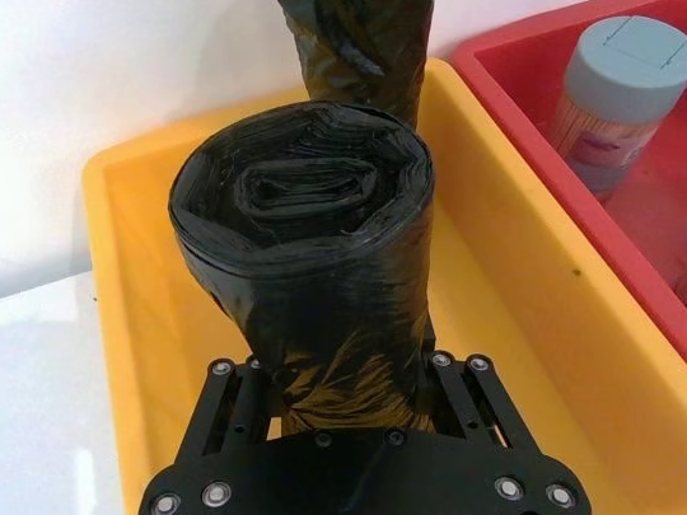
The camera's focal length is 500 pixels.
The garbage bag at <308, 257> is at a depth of 3.4 inches.
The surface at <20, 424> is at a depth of 9.3 inches.
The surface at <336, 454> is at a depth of 4.3 inches.
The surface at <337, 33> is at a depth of 6.0 inches.
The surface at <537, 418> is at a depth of 8.8 inches.
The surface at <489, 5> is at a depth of 9.9 inches.
